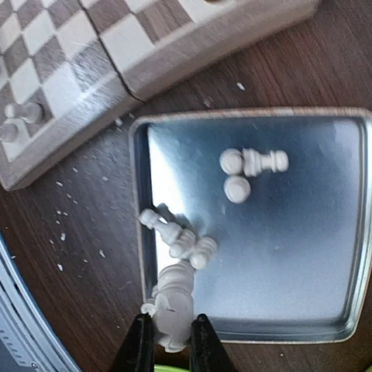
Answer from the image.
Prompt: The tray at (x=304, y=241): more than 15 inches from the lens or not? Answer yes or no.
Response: No.

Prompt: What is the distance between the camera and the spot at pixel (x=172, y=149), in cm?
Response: Roughly 18.0 centimeters.

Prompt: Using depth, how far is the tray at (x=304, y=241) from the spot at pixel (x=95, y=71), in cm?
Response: Roughly 18.5 centimeters.

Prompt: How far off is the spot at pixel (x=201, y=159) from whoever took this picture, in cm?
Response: Roughly 17.7 centimeters.

